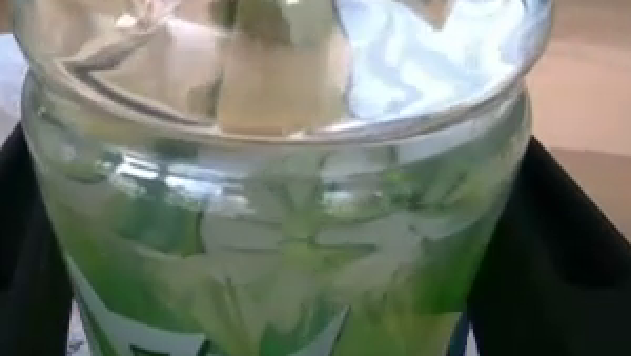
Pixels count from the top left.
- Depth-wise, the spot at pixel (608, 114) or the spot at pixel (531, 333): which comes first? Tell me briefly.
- The spot at pixel (531, 333) is in front.
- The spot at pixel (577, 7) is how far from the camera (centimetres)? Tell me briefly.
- Around 53.1 cm.
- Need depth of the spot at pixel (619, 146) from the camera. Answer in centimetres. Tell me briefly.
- It's roughly 56.9 cm from the lens.
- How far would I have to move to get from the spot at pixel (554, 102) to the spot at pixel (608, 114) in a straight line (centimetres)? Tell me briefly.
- That's roughly 3.9 cm.
